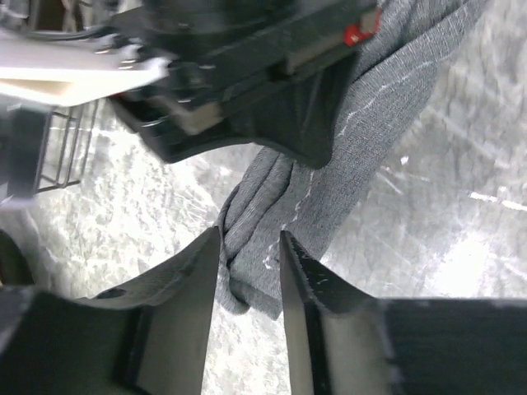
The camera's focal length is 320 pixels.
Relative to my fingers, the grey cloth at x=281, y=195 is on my right.
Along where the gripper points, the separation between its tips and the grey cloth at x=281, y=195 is 49 mm.
